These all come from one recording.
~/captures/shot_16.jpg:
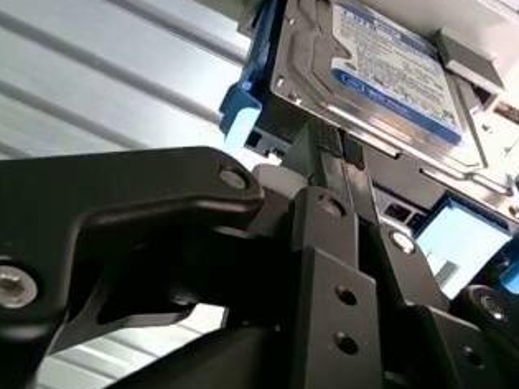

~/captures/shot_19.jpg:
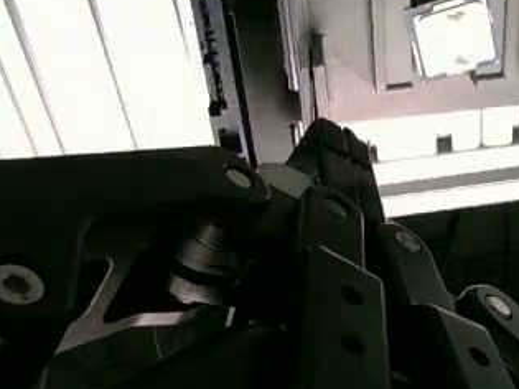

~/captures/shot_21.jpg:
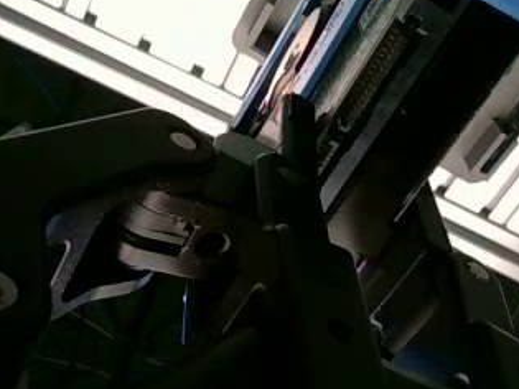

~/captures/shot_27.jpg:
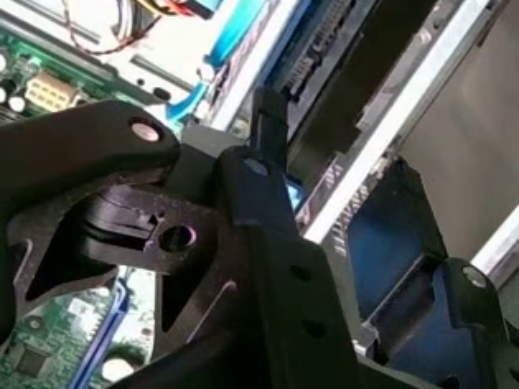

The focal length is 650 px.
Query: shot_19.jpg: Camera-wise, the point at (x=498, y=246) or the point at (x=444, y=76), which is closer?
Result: the point at (x=444, y=76)
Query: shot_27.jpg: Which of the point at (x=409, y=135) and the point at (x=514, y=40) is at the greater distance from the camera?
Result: the point at (x=409, y=135)
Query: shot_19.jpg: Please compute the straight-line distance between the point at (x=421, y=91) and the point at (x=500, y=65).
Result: approx. 3.9 cm
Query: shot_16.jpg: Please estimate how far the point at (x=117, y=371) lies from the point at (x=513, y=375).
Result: approx. 43.6 cm
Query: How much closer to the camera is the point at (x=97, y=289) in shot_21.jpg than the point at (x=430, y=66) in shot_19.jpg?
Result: 19.6 cm
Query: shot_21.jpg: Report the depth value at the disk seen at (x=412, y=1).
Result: approx. 12.0 cm
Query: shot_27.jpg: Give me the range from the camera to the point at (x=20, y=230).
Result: approx. 8.4 cm
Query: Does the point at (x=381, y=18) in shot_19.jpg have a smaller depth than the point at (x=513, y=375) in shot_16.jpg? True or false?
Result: false
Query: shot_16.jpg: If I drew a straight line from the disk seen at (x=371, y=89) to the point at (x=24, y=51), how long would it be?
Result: approx. 21.9 cm
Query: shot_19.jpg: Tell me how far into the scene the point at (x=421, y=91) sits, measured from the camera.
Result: approx. 31.9 cm
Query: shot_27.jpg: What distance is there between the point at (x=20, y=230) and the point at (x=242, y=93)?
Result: approx. 10.0 cm
